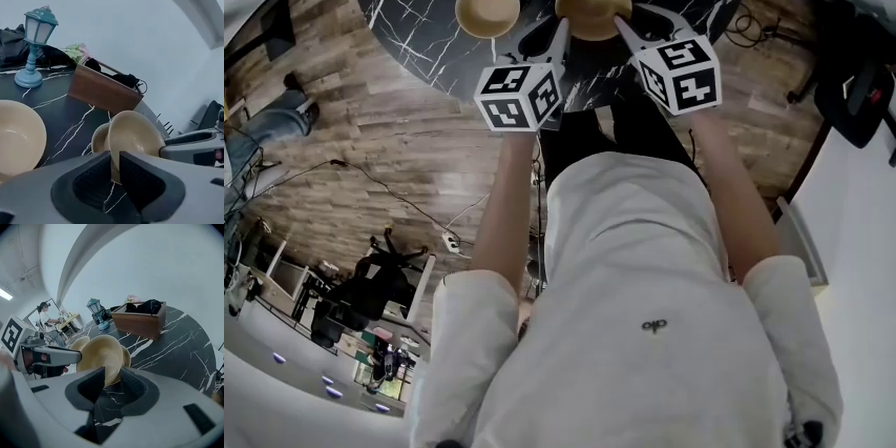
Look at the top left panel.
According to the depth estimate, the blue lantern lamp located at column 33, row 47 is 18.2cm from the camera.
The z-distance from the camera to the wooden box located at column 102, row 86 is 26.5cm.
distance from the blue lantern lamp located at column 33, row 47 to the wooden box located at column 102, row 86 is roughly 19.4cm
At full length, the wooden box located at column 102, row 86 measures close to 19.4cm.
